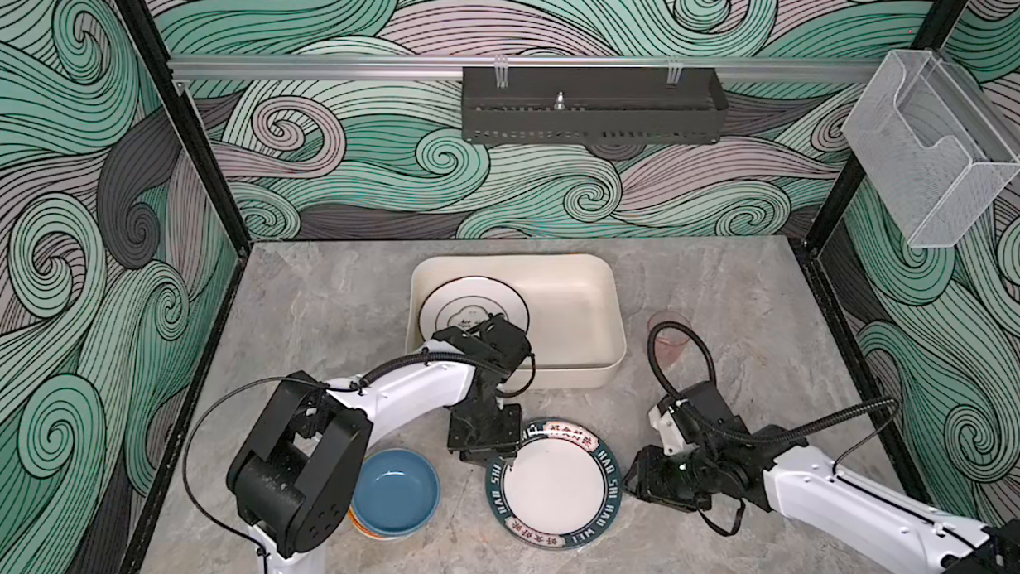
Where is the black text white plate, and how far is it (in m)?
(460, 301), 1.122 m
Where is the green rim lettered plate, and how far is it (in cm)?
(566, 488), 89.3 cm
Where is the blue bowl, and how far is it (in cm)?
(398, 494), 80.2 cm
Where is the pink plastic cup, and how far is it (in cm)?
(671, 348), 99.9 cm
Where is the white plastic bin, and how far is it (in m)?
(576, 338), 1.088 m
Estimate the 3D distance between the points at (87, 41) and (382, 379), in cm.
67.4
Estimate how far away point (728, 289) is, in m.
1.174
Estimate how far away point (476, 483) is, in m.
0.915
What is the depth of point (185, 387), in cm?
106.9
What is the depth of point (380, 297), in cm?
115.4
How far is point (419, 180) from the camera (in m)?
1.189
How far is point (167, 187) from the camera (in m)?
1.021
